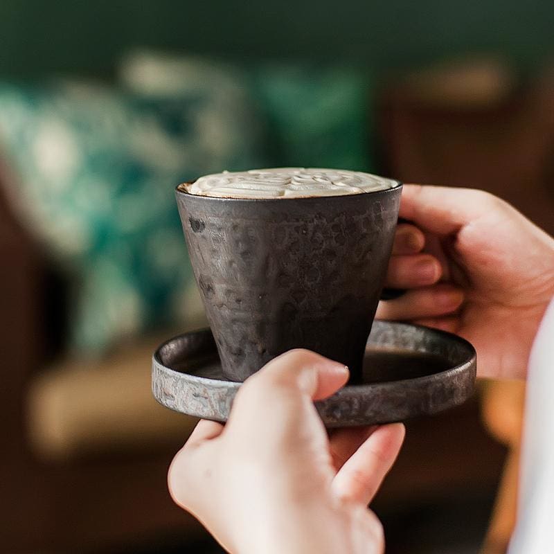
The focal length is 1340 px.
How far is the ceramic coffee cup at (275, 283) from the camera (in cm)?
50.5
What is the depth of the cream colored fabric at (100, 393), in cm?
116.3
